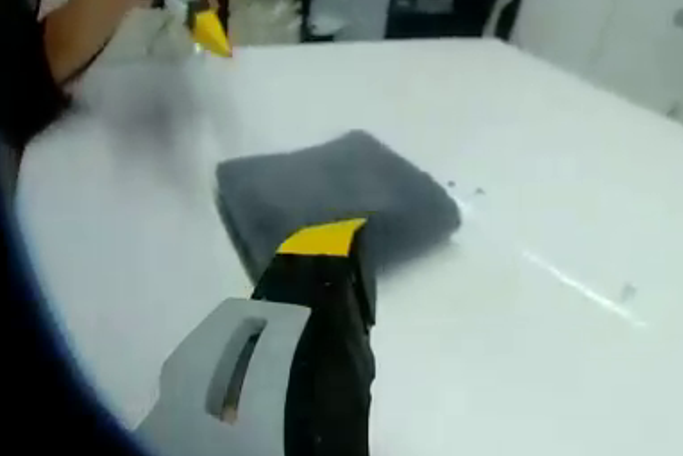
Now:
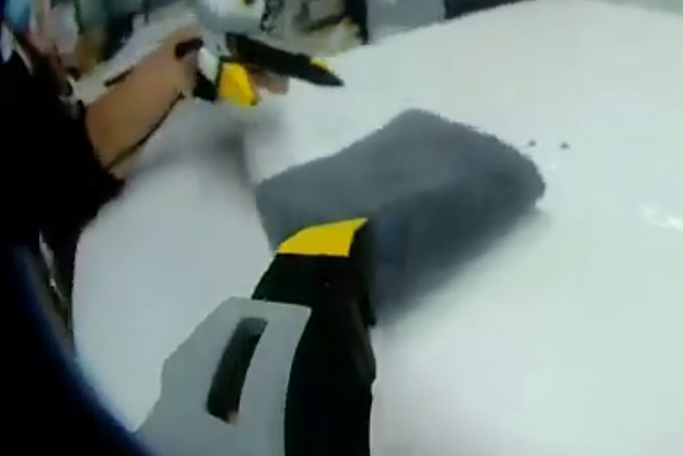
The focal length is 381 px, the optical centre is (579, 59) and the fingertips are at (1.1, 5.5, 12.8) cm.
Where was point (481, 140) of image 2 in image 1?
[416, 174]
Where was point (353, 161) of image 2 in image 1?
[308, 166]
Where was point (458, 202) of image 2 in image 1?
[395, 224]
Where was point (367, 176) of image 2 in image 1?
[322, 183]
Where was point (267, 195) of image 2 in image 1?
[233, 180]
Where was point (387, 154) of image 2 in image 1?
[337, 167]
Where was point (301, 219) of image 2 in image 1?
[266, 210]
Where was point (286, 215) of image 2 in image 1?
[253, 205]
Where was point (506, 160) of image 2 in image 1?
[435, 195]
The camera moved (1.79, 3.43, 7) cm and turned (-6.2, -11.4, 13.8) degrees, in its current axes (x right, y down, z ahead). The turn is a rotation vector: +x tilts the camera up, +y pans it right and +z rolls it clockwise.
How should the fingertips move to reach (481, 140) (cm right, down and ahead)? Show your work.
Match in image 1: (416, 174)
Lens distortion: too large to triangulate
Depth by eye ≈ 27.9 cm
Right of the camera ≈ -7.4 cm
Down from the camera ≈ 6.1 cm
Offset = (right, down, depth) − fingertips = (-7.4, 6.1, 27.9) − (1.1, 5.5, 12.8) = (-8.5, 0.6, 15.1) cm
Between the fingers? no
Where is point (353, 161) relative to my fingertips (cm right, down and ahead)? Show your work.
Match in image 1: (308, 166)
Lens distortion: too large to triangulate
Depth by eye ≈ 25.7 cm
Right of the camera ≈ -18.1 cm
Down from the camera ≈ 8.1 cm
Offset = (right, down, depth) − fingertips = (-18.1, 8.1, 25.7) − (1.1, 5.5, 12.8) = (-19.2, 2.6, 12.9) cm
Between the fingers? no
